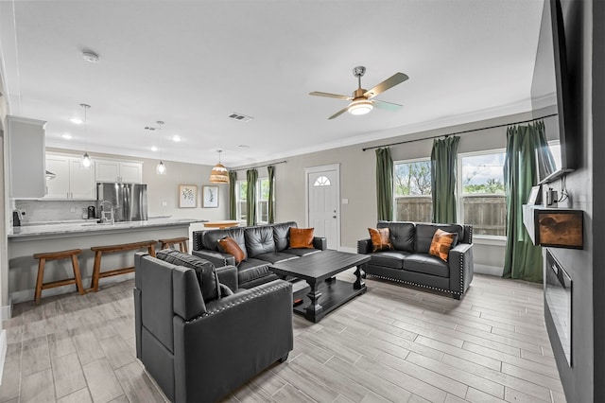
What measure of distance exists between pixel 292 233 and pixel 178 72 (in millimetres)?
2826

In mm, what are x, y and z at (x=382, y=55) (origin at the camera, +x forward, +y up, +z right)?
(2566, 1437, 786)

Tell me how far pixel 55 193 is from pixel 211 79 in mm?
4991

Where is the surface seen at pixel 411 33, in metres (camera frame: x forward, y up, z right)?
(2.27, 1.46, 0.95)

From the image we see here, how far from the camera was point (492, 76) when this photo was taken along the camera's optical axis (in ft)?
10.0

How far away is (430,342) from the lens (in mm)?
2303

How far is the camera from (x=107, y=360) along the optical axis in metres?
2.11

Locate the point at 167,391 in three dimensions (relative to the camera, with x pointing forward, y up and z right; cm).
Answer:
(164, -119, -85)

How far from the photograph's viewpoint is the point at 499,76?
306cm

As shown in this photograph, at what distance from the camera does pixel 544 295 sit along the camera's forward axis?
256 cm

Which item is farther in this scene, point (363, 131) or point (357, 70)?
point (363, 131)

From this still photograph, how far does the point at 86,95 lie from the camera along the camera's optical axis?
11.1 feet

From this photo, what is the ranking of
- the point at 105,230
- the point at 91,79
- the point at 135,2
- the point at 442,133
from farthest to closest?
the point at 442,133 → the point at 105,230 → the point at 91,79 → the point at 135,2

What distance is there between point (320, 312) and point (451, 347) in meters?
1.22

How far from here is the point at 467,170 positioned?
4492 mm

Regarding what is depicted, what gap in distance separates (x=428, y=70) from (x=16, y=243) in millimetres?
5415

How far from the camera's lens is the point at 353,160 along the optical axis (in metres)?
5.91

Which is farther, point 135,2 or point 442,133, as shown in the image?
point 442,133

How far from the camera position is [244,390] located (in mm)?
1767

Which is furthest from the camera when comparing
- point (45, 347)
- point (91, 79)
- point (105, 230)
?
point (105, 230)

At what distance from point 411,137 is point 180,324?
16.1 ft

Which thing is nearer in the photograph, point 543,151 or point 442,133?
point 543,151

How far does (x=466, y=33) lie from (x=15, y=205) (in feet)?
26.4
